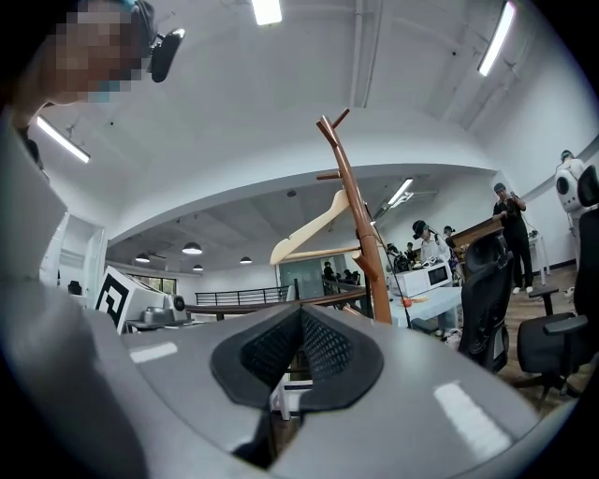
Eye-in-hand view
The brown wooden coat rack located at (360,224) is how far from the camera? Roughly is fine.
0.3 metres.
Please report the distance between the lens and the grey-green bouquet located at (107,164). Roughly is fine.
No grey-green bouquet in view.
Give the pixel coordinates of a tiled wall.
No tiled wall visible.
